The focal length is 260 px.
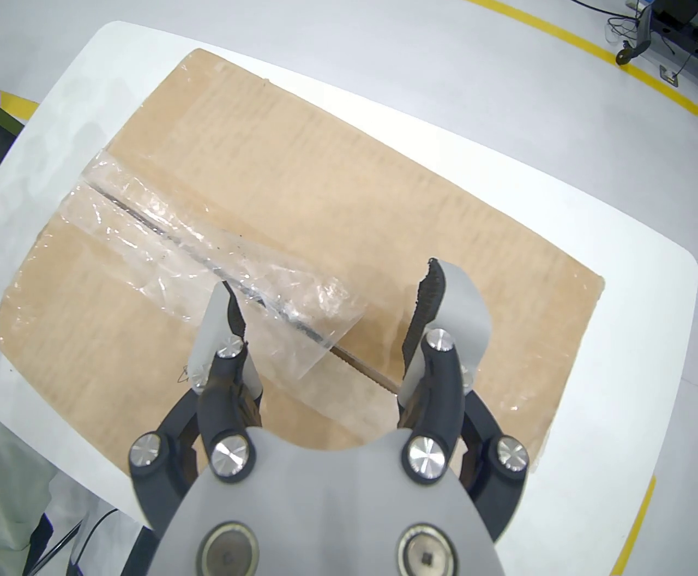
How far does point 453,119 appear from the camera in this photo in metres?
0.150

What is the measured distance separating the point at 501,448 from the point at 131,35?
28.4 centimetres

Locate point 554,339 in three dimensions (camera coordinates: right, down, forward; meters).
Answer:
(0.124, 0.036, 0.142)

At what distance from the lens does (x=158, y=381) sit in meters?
0.138

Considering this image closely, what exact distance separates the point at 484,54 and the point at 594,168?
96mm

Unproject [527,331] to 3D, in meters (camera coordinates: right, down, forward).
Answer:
(0.108, 0.031, 0.143)

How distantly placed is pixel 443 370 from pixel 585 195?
6.36 inches

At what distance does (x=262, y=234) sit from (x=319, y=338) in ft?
0.225

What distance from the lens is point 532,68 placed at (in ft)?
0.474

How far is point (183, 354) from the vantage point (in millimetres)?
141

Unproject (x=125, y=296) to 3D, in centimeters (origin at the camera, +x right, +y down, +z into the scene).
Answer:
(-12.2, 1.1, 14.4)

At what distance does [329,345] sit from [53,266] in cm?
17.2

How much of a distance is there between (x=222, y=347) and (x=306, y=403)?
0.072 metres

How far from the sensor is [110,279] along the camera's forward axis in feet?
0.475

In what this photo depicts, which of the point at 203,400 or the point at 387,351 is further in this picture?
the point at 387,351

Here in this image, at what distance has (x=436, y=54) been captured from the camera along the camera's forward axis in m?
0.148

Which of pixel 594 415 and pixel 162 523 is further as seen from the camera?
pixel 594 415

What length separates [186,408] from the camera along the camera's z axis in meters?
0.078

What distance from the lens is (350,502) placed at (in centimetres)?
4.8

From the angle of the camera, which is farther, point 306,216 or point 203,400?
point 306,216

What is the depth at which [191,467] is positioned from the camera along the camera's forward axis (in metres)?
0.073
